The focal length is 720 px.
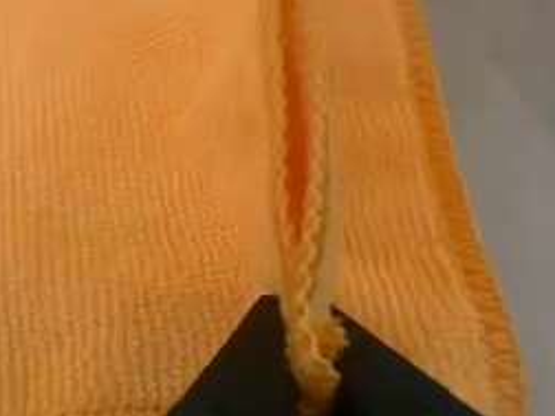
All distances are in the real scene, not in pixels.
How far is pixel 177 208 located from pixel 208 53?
35 millimetres

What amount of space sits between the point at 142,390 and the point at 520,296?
0.07 meters

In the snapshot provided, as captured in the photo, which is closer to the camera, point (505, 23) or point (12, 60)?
point (12, 60)

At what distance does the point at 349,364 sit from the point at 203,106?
0.235 feet

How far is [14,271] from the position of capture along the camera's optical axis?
0.389ft

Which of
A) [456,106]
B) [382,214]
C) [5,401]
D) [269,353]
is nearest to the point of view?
[269,353]

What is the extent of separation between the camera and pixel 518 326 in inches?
5.19

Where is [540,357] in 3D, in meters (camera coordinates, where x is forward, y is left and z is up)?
(0.130, -0.047, -0.027)

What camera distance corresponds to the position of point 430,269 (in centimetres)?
12.5

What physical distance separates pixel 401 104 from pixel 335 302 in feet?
0.15

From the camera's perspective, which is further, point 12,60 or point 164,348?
point 12,60

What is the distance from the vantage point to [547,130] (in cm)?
15.1

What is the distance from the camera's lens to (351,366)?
0.08m

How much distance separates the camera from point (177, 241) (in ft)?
0.41

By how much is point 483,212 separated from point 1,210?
0.09 metres

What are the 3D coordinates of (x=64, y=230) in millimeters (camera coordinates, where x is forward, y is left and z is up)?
(123, 37, -4)

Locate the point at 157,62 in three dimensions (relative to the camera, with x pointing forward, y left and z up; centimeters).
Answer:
(14.3, 2.4, 2.9)

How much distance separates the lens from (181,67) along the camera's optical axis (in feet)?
0.47

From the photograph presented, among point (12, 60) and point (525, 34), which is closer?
point (12, 60)

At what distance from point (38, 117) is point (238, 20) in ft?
0.15

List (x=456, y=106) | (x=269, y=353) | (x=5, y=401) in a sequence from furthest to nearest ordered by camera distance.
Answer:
(x=456, y=106), (x=5, y=401), (x=269, y=353)

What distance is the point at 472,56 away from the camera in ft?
0.52

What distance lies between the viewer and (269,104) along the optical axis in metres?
0.13
